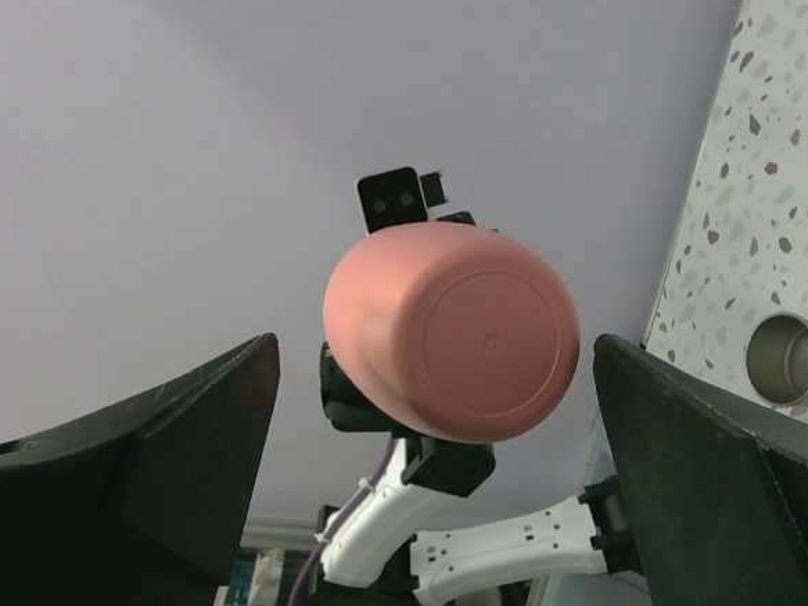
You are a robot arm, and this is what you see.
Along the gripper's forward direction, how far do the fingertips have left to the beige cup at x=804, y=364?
0.161 meters.
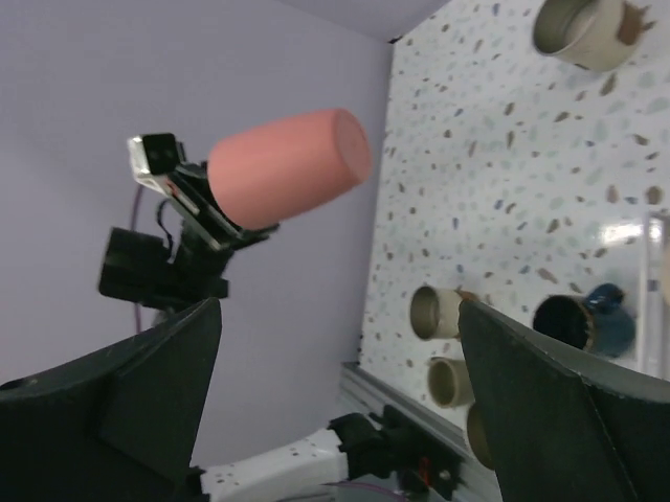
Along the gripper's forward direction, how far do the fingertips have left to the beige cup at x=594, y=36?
0.341 meters.
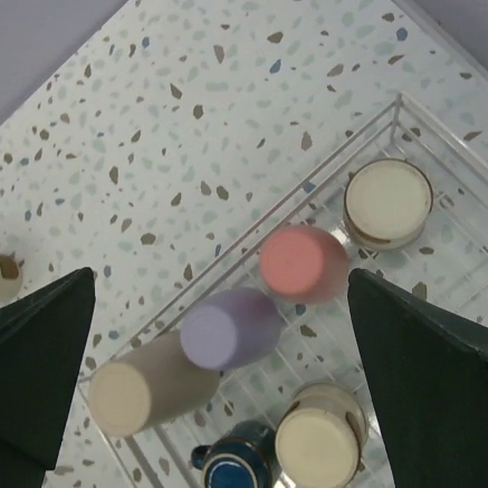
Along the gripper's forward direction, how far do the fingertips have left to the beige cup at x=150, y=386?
0.044 meters.
